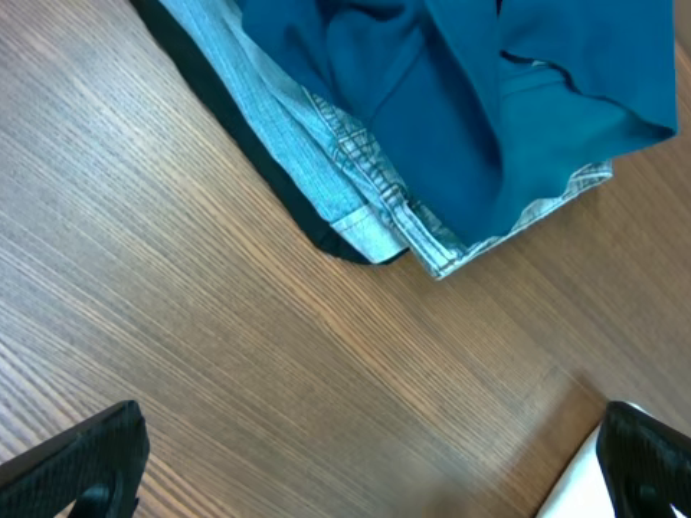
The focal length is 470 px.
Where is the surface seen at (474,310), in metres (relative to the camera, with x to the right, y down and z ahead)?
(0.093, 0.037, 0.333)

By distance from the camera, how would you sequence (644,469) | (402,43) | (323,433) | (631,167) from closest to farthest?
1. (644,469)
2. (402,43)
3. (323,433)
4. (631,167)

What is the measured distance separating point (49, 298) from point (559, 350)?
343 mm

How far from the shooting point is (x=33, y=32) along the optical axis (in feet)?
0.879

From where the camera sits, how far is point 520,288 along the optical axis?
13.47 inches

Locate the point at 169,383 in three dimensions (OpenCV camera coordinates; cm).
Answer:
(-10.5, 7.4, 28.5)

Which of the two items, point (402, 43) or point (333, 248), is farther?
point (333, 248)

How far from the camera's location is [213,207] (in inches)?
11.44

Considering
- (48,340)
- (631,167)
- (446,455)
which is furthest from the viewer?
(631,167)

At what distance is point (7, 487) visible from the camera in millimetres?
64

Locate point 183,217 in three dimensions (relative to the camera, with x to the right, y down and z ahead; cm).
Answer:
(-9.6, -2.5, 28.7)

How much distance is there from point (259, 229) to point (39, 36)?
0.159 m

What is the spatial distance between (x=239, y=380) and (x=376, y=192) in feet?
0.477

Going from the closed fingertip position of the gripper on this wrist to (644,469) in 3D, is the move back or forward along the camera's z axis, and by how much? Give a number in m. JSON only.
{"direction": "back", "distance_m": 0.019}

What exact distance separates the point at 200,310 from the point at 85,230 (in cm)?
7.8

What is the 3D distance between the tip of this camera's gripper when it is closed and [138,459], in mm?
47

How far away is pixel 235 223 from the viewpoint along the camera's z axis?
29.4 centimetres

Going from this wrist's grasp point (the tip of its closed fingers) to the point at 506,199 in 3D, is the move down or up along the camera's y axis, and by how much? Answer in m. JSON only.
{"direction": "up", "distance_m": 0.062}

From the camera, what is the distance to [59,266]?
271 mm

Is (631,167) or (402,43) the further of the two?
(631,167)

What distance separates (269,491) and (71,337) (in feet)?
0.495

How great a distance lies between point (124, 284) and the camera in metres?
0.279

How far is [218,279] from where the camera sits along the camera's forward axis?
0.291 meters

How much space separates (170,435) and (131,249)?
11.3 cm

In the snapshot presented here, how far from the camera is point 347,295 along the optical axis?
310mm

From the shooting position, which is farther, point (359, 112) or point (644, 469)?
point (359, 112)

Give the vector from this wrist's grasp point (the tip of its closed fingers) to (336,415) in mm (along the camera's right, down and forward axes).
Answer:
(-11, 69, 214)
